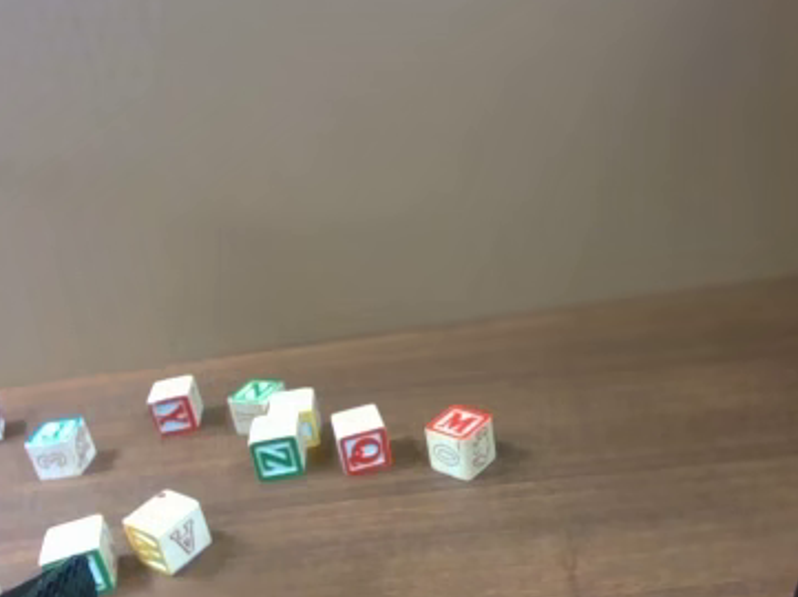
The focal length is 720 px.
To fit around the animal cube @ (166, 527), the fingers should spread 1.7 inches.
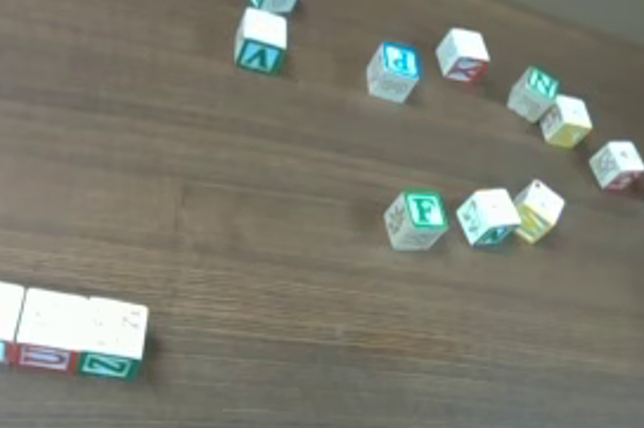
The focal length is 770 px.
To fit around the red-lettered cube @ (55, 313), the fingers should spread 1.2 inches.
